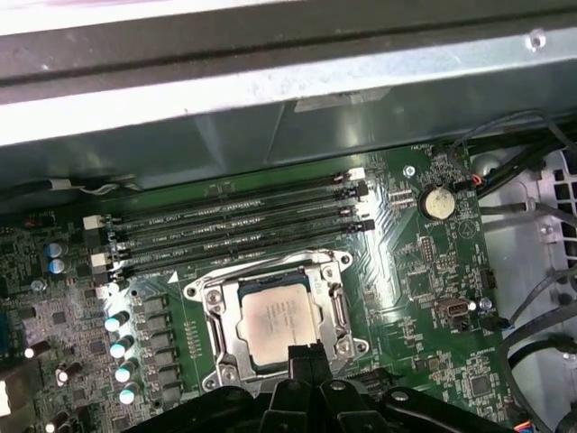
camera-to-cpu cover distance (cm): 21
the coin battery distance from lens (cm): 22
